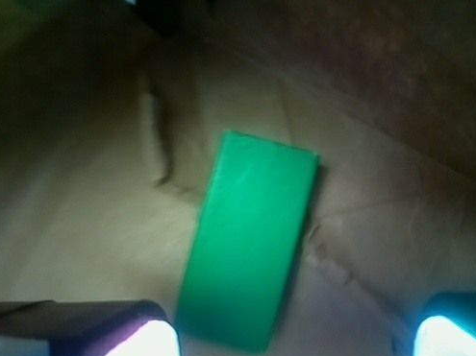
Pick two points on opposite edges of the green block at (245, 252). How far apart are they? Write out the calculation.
True span ~ 6.3 cm
Opposite edges: (220, 344), (276, 142)
Span in pixels = sqrt((276 - 220)**2 + (344 - 142)**2) = 210 px
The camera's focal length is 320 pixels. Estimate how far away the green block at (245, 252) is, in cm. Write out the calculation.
Depth = focal length * true span / span in pixels = 320 * 6.3 / 210 = 9.6 cm
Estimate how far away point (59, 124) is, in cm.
11.0
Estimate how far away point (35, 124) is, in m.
0.107
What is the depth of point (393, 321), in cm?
10.4
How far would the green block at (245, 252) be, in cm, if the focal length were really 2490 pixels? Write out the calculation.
Depth = focal length * true span / span in pixels = 2490 * 6.3 / 210 = 74.7 cm
